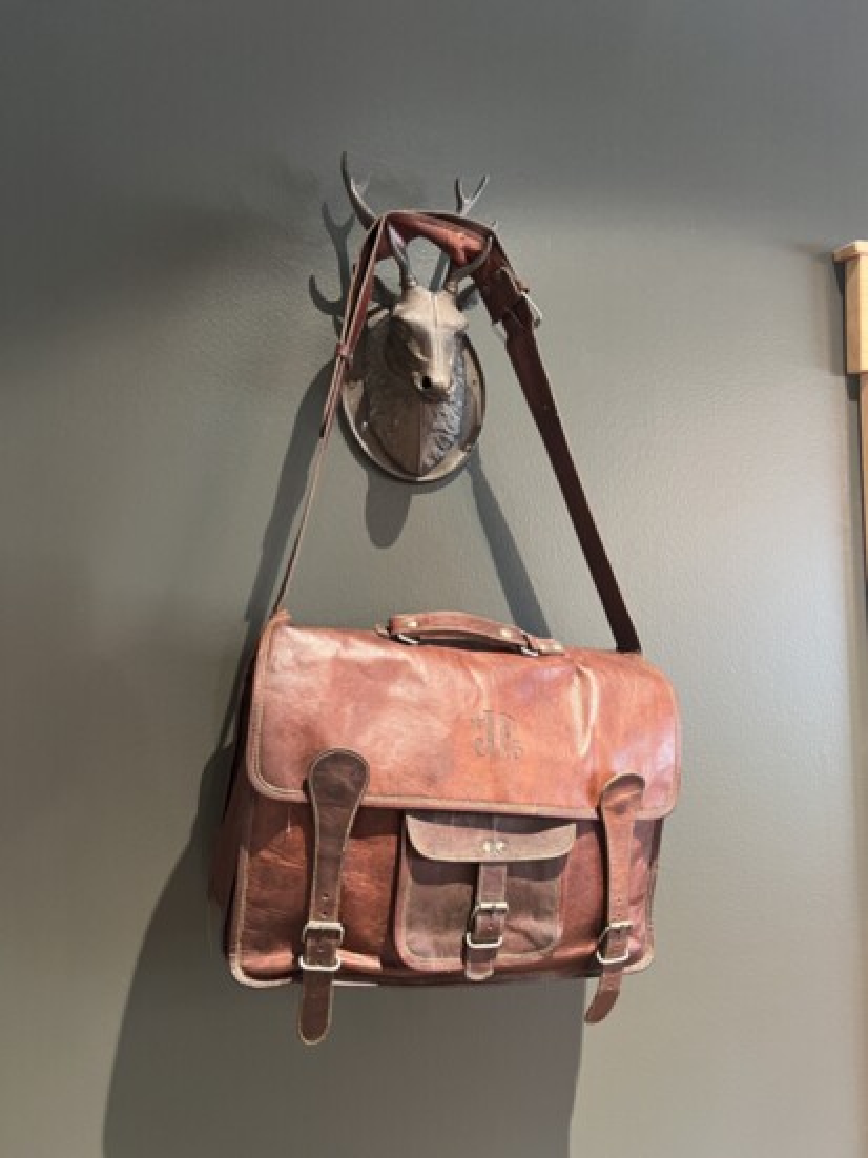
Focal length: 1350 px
What does the brown leather bag near (446, 761) measure across? It measures about 0.38 m.
What's the spatial distance between the strap hanging over antler near (520, 354) and the mounted deer antler near (417, 360)? Best guess: 0.12 m.
What is the longest dimension of the brown leather bag near (446, 761)? 0.65 m.
The mounted deer antler near (417, 360): how long? Approximately 0.33 m.
Which is larger in absolute terms, the bag front flap near (459, 721) or the leather strap keeper near (324, 906)? I'd go with the bag front flap.
